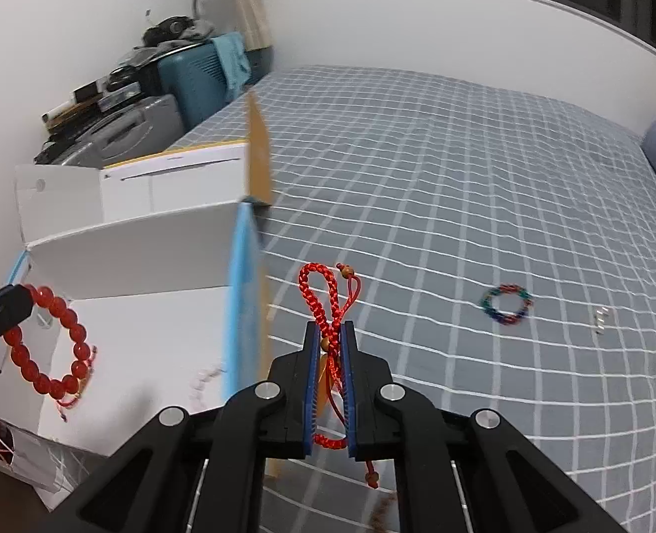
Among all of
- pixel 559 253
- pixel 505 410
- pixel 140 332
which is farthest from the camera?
pixel 559 253

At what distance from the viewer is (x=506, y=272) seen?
35.1cm

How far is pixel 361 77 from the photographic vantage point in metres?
0.895

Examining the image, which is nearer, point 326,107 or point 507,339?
point 507,339

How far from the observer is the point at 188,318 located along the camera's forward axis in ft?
1.081

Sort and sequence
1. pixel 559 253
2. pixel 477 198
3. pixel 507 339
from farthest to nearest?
pixel 477 198 > pixel 559 253 > pixel 507 339

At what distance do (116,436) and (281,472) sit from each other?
18.3cm

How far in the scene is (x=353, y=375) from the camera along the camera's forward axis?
8.4cm

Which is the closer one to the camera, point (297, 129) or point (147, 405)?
point (147, 405)

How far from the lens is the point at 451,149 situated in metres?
0.610

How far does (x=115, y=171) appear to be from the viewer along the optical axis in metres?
0.455

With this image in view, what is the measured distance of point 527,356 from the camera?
0.263 metres

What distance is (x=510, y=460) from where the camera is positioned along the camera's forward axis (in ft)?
0.161

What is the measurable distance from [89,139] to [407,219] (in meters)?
0.785

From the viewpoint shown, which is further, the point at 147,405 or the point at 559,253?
the point at 559,253

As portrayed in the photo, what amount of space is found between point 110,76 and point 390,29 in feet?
3.198

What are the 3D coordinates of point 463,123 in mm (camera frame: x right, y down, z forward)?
(364, -381, 703)

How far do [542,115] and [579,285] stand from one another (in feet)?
2.231

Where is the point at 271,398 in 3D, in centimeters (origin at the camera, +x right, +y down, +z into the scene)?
(-1.4, 3.4, 7.2)

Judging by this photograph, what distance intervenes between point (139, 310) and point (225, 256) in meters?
0.147

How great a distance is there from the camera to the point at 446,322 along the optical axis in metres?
0.308

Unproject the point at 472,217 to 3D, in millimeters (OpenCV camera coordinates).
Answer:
(224, -74, 436)

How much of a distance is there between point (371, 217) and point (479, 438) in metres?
0.408
